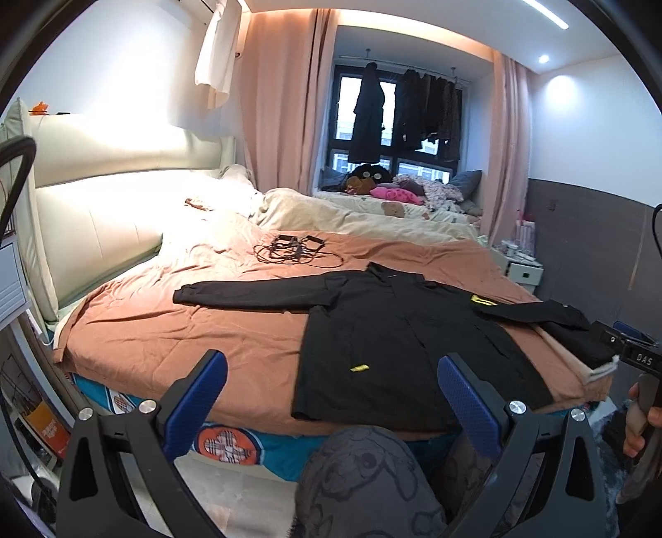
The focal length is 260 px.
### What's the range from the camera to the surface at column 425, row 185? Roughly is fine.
2.1 m

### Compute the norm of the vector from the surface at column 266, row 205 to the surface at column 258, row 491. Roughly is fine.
1.4 m

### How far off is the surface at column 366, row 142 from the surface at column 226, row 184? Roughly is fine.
1.4 m

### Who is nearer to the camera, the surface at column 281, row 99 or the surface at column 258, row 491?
the surface at column 258, row 491

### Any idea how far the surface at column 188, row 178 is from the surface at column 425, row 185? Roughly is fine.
1.9 m

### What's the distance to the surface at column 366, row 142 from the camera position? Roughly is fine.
2.1 m

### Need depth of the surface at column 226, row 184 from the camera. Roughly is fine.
1.4 m

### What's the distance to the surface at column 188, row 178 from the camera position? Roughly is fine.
1.3 m

